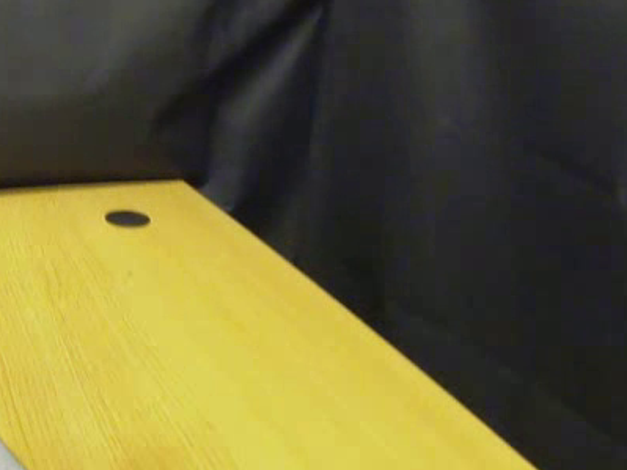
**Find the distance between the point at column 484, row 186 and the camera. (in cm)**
69.3 cm.

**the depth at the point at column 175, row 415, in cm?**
30.3 cm.

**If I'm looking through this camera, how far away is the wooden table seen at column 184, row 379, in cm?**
34.1 cm.

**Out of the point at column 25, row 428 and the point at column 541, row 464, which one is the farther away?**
The point at column 541, row 464.

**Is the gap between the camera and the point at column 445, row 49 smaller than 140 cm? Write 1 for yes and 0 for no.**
1

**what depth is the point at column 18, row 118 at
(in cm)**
56.1 cm.

